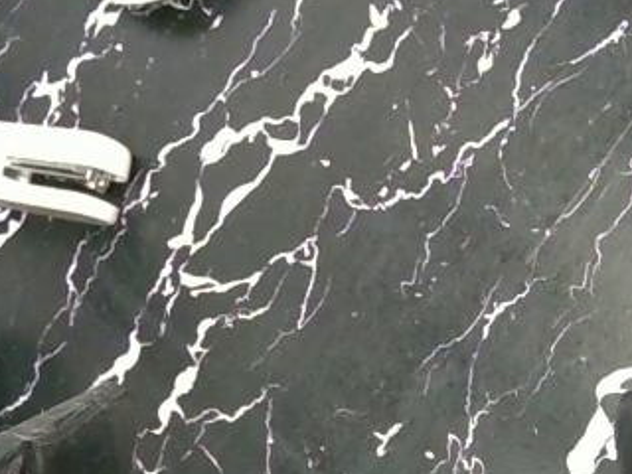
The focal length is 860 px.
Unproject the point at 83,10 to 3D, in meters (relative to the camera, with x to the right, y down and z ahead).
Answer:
(-0.119, -0.117, 0.472)

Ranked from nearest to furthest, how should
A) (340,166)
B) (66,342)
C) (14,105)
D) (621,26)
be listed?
(621,26), (340,166), (66,342), (14,105)

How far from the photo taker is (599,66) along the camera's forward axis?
34.5 centimetres

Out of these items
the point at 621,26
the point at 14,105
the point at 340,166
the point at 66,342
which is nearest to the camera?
the point at 621,26

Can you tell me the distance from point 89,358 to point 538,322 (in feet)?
0.71

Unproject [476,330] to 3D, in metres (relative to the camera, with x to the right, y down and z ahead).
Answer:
(0.066, 0.038, 0.342)

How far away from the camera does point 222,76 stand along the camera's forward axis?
425mm

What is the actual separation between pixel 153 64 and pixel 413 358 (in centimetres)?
20.4

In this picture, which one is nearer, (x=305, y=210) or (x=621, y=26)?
(x=621, y=26)

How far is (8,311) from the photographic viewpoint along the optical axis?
0.45 metres

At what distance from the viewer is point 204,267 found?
0.40 meters

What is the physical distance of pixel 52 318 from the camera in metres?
0.44

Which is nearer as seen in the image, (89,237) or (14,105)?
(89,237)

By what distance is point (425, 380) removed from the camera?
34.6cm

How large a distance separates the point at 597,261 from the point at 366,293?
0.322 ft

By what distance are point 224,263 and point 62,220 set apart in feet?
0.32

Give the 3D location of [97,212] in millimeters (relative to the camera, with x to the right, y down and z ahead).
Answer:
(-100, -11, 414)

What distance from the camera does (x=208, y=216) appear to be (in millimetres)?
410

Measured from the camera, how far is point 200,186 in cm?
41.6

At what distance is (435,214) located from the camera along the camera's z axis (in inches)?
14.21

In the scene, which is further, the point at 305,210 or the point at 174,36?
the point at 174,36

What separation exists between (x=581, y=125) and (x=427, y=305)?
0.10 meters

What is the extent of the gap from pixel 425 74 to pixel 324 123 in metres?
0.05
